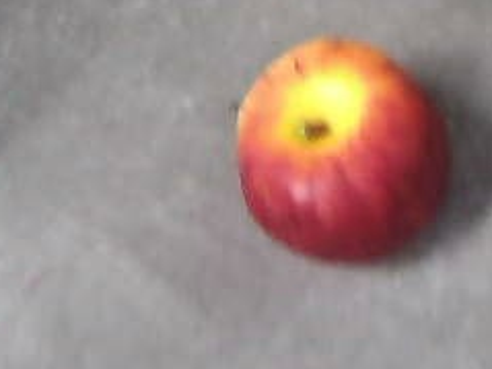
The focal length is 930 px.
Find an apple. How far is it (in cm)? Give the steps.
Position in the image: (342, 139)
Edges: (342, 40), (342, 258)
Apparent span = 258 - 40 = 218 px
Real span ≈ 7.3 cm
Distance from the camera = focal length · real span / apparent span = 930 · 7.3 / 218 = 31.1 cm
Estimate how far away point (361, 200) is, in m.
0.292
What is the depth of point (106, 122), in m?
0.404
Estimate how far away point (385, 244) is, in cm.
30.7
